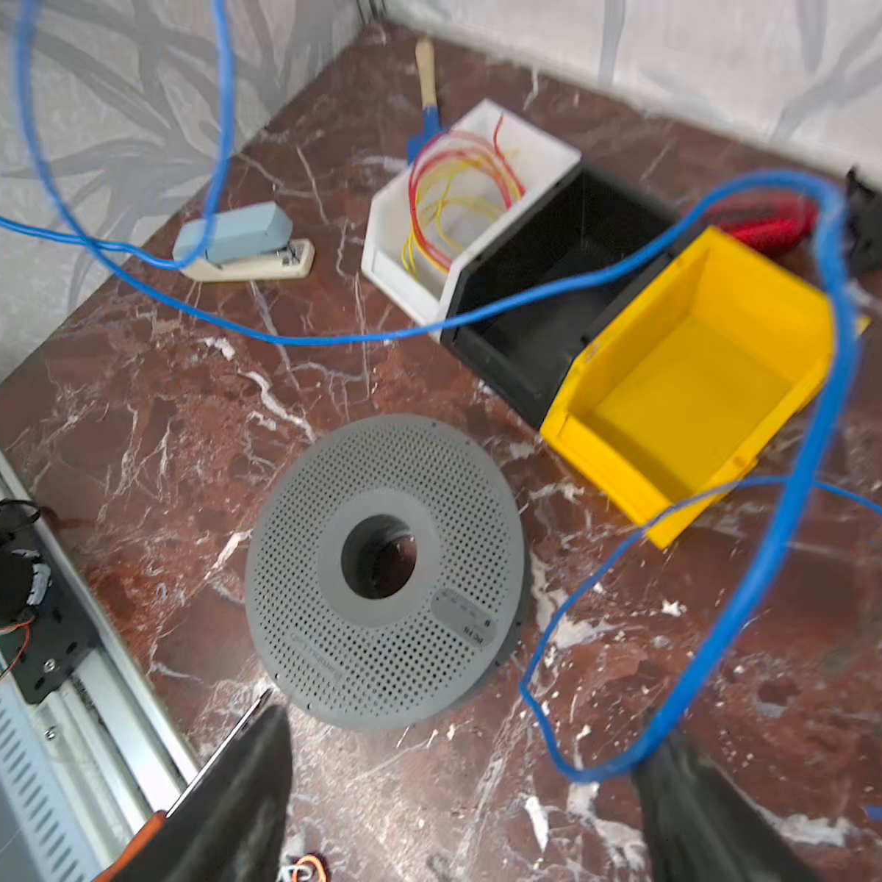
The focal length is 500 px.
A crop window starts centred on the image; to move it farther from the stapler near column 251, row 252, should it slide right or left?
right
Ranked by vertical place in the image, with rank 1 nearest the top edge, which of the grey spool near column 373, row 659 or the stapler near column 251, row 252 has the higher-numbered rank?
the grey spool
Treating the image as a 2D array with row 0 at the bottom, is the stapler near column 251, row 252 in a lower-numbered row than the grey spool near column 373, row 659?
no
